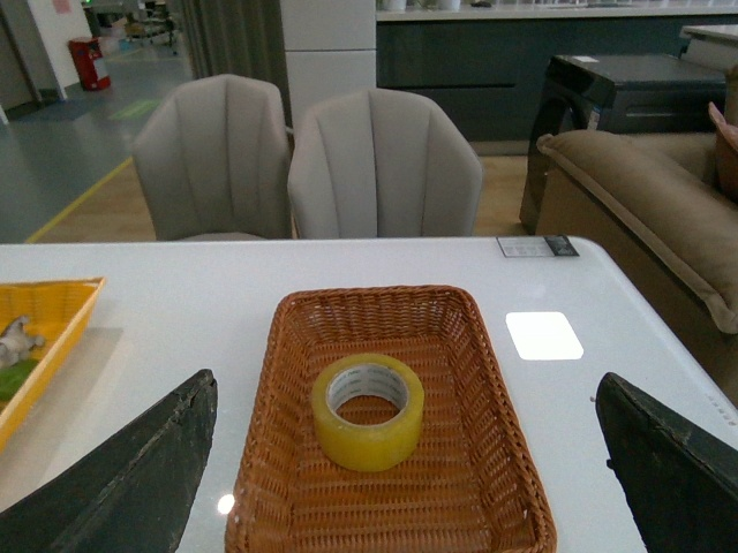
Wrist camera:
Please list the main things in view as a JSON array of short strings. ["white table", "brown woven basket", "roll of yellowish tape", "yellow container", "white square", "two grey chairs", "brown cushioned seat", "black appliance", "dark cabinets", "dark gripper fingers"]
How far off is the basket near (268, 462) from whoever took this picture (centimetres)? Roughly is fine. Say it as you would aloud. forty centimetres
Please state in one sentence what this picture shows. The picture shows a roll of yellowish tape lying in a brown woven basket on a white table, with dark gripper fingers visible at the lower left and right.
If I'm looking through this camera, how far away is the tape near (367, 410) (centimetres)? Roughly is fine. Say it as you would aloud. forty-nine centimetres
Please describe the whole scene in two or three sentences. A white table holds a brown woven basket containing a roll of yellowish tape, with a white square to its right and part of a yellow container at the left edge. Two grey upholstered chairs stand behind the table, and a brown cushioned seat is at the right. Dark cabinets, a black appliance and an open floor area with a yellow line appear in the background.
